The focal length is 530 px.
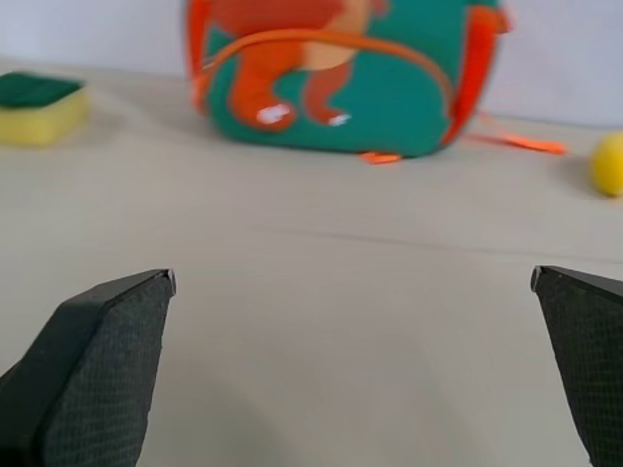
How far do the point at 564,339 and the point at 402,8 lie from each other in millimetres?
348

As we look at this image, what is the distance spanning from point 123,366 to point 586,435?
0.072m

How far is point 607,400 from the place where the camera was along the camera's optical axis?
0.075 metres

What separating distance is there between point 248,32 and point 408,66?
0.388 ft

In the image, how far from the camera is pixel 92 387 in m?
0.066

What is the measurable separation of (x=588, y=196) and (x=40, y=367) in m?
0.432

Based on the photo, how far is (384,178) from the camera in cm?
39.6

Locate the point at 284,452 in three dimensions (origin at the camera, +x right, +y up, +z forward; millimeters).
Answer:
(-7, -61, 143)

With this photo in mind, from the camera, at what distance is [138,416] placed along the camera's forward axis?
0.082m

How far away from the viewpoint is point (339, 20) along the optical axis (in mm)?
384

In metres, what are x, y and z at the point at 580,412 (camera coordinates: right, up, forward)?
(0.044, -0.029, 0.082)

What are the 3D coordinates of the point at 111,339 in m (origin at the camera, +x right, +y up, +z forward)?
(-0.028, -0.015, 0.073)

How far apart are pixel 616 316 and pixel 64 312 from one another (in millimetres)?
78

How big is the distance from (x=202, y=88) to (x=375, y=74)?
0.428 ft

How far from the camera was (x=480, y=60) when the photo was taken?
15.84 inches

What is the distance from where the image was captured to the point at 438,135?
41.7cm

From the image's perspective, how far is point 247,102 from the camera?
1.305 feet

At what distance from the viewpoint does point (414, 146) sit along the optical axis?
419 millimetres
